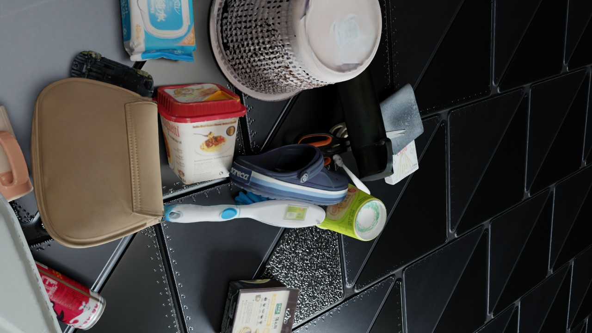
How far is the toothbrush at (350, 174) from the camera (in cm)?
84.2
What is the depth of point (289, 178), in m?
0.648
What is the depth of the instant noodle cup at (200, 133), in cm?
62.6
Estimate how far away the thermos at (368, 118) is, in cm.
73.4
